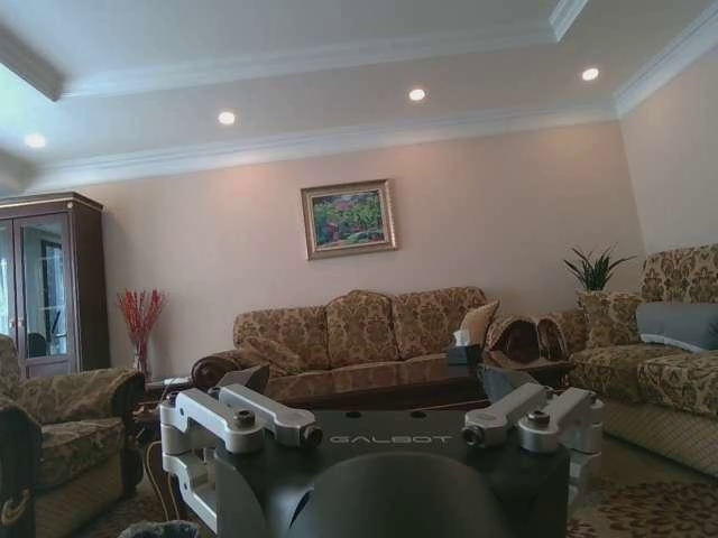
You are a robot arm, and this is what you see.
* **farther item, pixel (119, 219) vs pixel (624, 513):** pixel (119, 219)
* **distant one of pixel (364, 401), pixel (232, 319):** pixel (232, 319)
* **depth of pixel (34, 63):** 277 cm
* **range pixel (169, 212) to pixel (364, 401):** 303 cm
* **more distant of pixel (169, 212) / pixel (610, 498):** pixel (169, 212)
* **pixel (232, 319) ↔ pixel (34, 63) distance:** 228 cm
